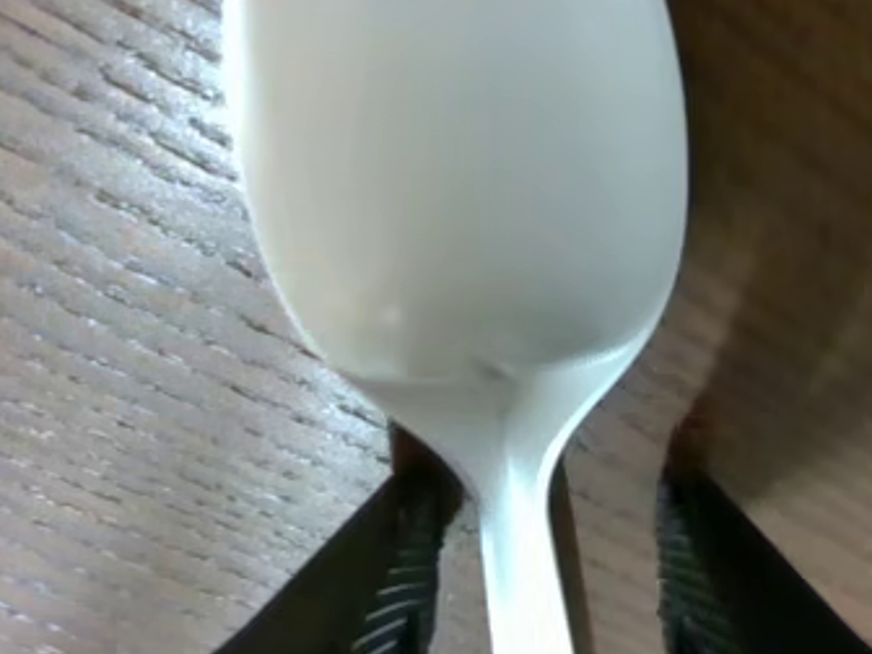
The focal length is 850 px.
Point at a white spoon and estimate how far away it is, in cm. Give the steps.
Location: (455, 84)
Endpoints: (255, 225), (682, 201)
Size in the image = √((682 - 255)² + (225 - 201)²) = 428 px
Actual size ≈ 3.7 cm
Distance from the camera = focal length × actual size / size in the image = 850 × 3.7 / 428 = 7.3 cm
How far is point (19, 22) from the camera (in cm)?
6.7
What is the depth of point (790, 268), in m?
0.080
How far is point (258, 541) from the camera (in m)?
0.100
